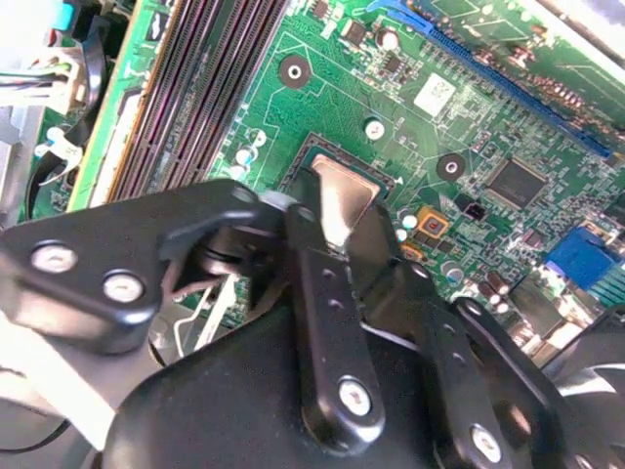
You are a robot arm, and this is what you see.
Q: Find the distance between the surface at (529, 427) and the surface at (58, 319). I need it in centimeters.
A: 10
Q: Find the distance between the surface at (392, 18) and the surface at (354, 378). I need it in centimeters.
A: 13
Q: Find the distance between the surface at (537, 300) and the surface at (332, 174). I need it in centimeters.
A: 11
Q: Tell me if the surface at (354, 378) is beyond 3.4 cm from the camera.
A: Yes
